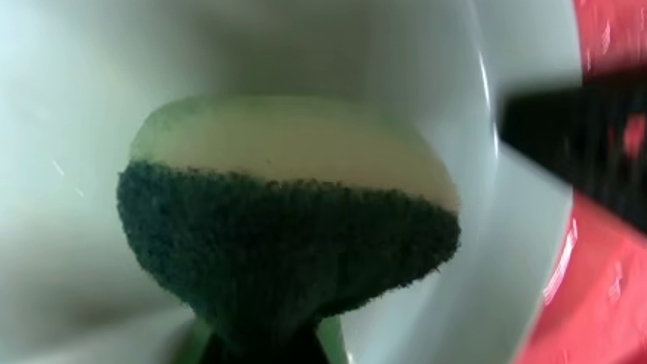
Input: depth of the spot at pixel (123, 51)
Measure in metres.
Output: 0.078 metres
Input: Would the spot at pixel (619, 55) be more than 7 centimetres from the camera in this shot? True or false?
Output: true
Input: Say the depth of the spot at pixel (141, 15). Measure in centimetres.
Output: 7.8 centimetres
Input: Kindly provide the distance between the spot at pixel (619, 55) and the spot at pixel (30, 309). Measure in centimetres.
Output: 17.9 centimetres
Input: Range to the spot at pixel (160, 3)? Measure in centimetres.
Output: 7.9 centimetres
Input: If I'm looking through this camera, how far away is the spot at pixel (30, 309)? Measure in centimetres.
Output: 8.6 centimetres
